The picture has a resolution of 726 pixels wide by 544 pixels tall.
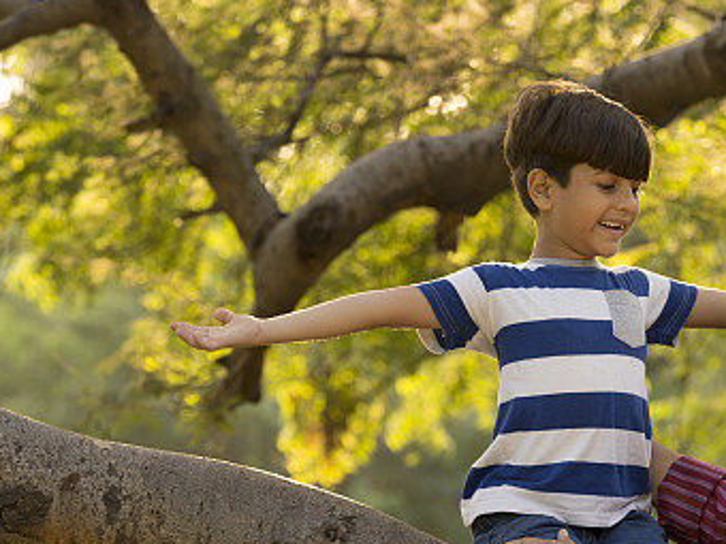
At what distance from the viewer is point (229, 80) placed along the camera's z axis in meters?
9.17

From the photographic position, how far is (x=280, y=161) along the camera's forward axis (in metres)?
8.91

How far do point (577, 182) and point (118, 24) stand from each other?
12.0 ft

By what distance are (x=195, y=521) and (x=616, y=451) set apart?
2.81 ft

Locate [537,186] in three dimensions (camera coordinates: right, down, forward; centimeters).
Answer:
(36, -18, 373)

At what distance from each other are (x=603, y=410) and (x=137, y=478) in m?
0.96

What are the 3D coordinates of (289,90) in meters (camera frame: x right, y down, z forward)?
(-0.36, -0.89, 9.03)

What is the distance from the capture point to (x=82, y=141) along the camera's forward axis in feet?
29.8

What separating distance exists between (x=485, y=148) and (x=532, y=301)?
2769 mm

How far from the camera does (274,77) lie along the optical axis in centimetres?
892

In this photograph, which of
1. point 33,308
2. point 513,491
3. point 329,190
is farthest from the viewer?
point 33,308

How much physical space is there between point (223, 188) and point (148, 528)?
12.4 ft

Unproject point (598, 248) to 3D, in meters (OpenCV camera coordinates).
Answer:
(0.49, -0.05, 3.73)

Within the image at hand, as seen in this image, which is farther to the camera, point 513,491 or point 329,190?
point 329,190

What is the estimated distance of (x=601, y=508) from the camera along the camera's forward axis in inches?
138

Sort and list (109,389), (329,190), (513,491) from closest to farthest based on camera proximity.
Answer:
(513,491)
(329,190)
(109,389)

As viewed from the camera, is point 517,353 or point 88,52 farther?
point 88,52

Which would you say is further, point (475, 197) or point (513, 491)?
point (475, 197)

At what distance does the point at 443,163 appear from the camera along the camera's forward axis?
6442mm

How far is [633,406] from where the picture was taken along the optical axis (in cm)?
362

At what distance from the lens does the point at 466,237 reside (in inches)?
367

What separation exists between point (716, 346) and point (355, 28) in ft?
13.8

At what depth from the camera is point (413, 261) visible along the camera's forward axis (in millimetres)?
8918
